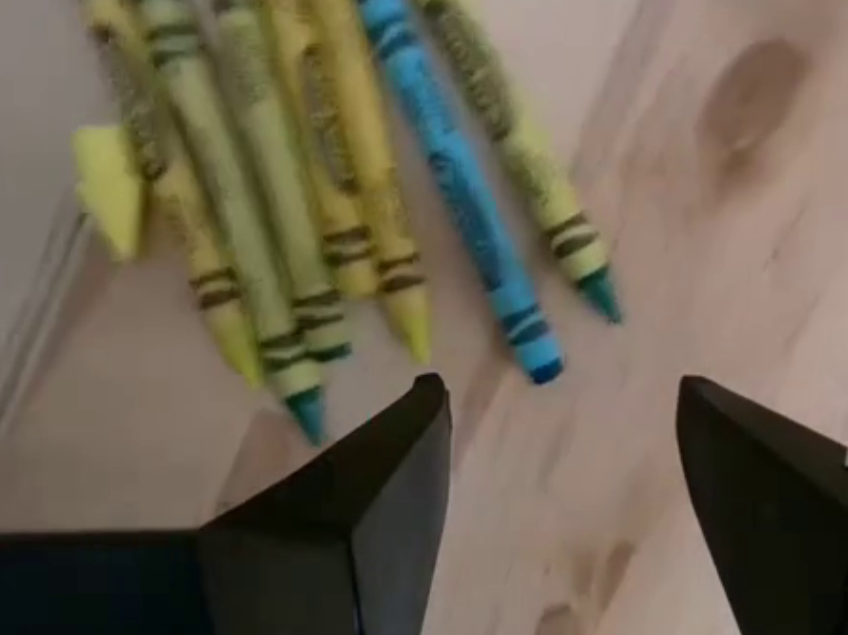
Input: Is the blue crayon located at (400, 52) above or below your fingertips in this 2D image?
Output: In the 2D image, the blue crayon located at (400, 52) is above the fingertips.
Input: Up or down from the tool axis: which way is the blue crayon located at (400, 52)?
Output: Shift up.
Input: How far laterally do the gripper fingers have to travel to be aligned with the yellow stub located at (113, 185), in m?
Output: Looks like 0.087 meters left.
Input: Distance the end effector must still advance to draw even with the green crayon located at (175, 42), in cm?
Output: Approx. 2.6 centimeters.
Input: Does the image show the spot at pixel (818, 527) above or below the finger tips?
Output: The spot at pixel (818, 527) appears below the finger tips in the image.
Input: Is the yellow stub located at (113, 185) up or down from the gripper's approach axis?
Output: Move the gripper up.
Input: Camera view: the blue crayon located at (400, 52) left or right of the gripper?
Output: Left, no doubt.
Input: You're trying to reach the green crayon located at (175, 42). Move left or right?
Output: For the green crayon located at (175, 42), it's left.
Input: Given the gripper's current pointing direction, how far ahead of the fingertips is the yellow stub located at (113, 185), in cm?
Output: The yellow stub located at (113, 185): 2.0 centimeters.
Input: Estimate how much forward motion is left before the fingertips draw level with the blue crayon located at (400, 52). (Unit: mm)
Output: Looks like 28 millimeters.
